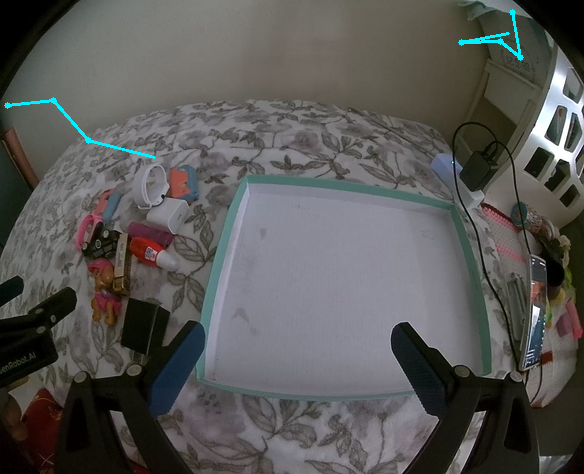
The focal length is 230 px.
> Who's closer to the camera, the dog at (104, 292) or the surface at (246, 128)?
the dog at (104, 292)
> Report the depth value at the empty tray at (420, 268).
around 0.239 m
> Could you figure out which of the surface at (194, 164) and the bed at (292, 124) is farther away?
the bed at (292, 124)
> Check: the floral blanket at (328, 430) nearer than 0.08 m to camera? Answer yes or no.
no
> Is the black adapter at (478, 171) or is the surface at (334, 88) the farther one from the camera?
the surface at (334, 88)
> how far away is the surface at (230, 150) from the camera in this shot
around 0.320 m
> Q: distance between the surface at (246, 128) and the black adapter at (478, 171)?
around 0.424 m
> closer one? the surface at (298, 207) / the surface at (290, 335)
the surface at (290, 335)
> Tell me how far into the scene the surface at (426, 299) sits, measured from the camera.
around 0.220 m
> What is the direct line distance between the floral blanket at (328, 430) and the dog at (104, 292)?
around 0.274 m
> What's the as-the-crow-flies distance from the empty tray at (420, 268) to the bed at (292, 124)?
around 0.343 m
